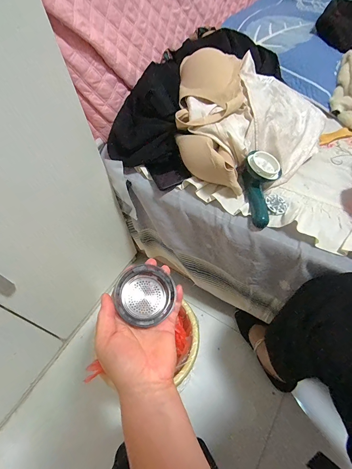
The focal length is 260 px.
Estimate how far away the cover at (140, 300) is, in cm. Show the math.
Edges: (144, 263), (144, 328)
Actual span: about 8.2 cm
Span in pixels = 328 - 263 = 65 px
Depth = focal length * actual span / span in pixels = 260 * 8.2 / 65 = 32.8 cm
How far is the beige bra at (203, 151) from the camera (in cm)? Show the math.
Edges: (213, 48), (207, 182)
Actual span: about 27.6 cm
Span in pixels = sqrt((213 - 207)^2 + (182 - 48)^2) = 134 px
Depth = focal length * actual span / span in pixels = 260 * 27.6 / 134 = 53.6 cm
